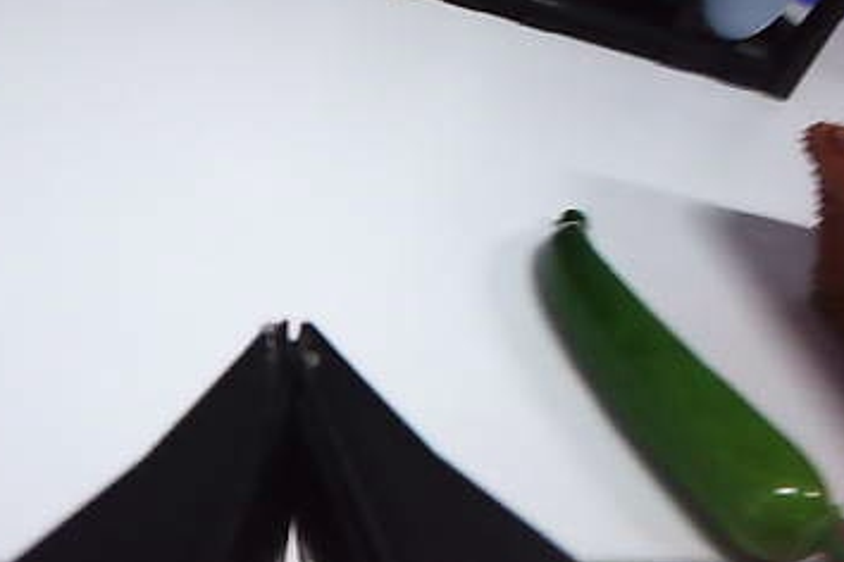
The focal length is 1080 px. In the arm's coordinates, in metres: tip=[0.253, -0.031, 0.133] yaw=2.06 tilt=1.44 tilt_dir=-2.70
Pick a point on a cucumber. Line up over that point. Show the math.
Cucumber: at (685, 398)
Where the gripper would land: below the picture
Error right in the picture ≈ 0.157 m
Error up in the picture ≈ 0.142 m
Picture right, in the arm's axes = (cos(yaw), sin(yaw)) = (cos(2.06), sin(2.06)) = (-0.470, 0.883)
Picture up, in the arm's axes = (-sin(yaw), cos(yaw)) = (-0.883, -0.470)
Move = error right × picture right + error up × picture up = 0.157 × (-0.470, 0.883) + 0.142 × (-0.883, -0.470) = (-0.199, 0.072) m
New position = tip + move = (0.253, -0.031) + (-0.199, 0.072) = (0.054, 0.041) m
Distance to move = √((-0.199)² + 0.072²) = 0.212 m
Lined up to begin with (within 0.02 m)? 0.212 ≥ 0.02, so no
